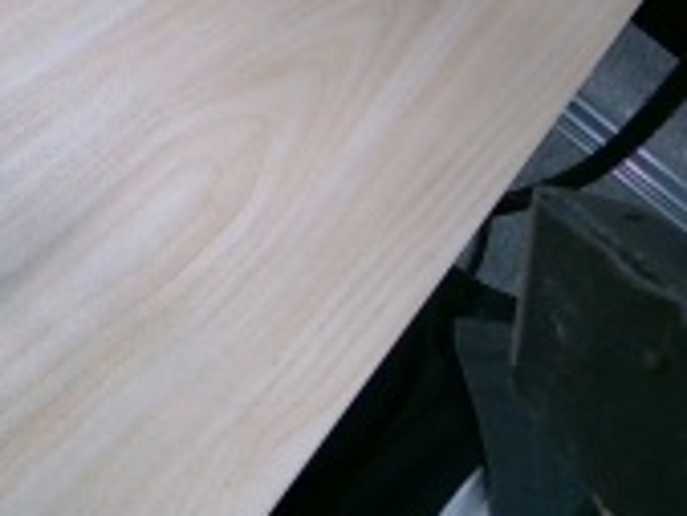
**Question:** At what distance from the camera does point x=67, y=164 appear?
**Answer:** 0.20m

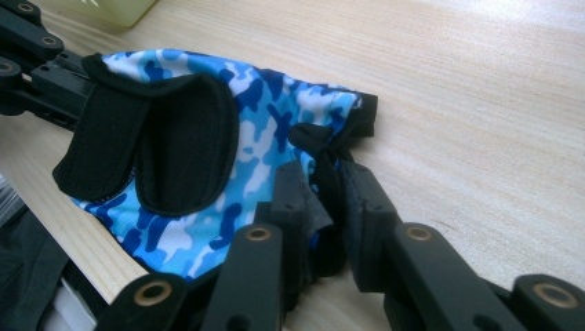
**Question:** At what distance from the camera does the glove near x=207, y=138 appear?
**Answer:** 0.10m

